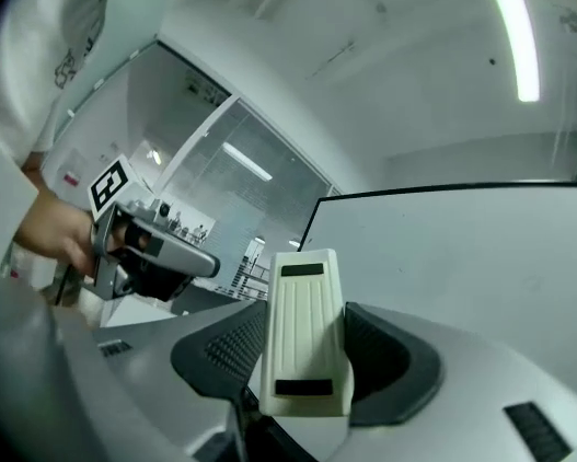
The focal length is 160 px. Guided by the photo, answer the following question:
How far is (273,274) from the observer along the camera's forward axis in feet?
0.38

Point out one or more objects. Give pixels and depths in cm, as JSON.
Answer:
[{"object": "white ribbed plastic eraser", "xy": [306, 319], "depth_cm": 9.7}]

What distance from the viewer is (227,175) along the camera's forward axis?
1.18 m

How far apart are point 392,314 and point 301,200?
60.51 inches

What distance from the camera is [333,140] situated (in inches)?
69.36

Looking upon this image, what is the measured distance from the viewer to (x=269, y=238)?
4.625ft

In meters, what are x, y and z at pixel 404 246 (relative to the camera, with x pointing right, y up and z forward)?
(0.316, -0.046, 0.387)

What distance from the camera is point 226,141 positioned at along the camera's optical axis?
45.12 inches

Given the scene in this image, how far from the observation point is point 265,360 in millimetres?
84

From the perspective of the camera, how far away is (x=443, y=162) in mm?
1740

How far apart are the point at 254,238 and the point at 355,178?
1.53 metres

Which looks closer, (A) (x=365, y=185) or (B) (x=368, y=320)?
(B) (x=368, y=320)

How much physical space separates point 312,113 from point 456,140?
6.970 feet

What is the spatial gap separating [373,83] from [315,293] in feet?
8.31

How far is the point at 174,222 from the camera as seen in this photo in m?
1.01

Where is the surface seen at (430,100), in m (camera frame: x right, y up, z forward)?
(1.713, 1.640, 1.256)

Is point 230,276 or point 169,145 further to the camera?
point 169,145

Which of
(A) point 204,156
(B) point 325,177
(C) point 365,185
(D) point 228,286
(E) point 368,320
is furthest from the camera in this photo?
(C) point 365,185
